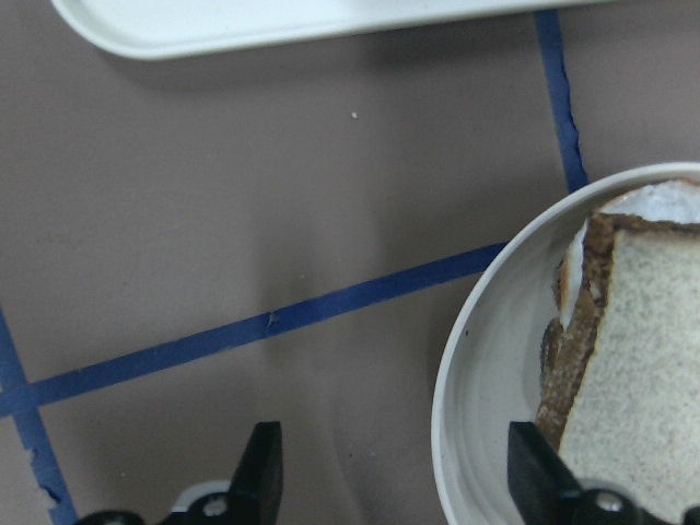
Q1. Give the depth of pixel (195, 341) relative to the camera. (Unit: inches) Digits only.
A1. 7.9

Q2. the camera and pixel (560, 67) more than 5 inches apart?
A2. Yes

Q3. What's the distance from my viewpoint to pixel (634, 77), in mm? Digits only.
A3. 213

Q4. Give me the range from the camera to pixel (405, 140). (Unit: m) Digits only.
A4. 0.203

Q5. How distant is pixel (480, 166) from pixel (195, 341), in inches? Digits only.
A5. 5.3

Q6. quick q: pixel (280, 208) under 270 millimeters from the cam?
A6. Yes

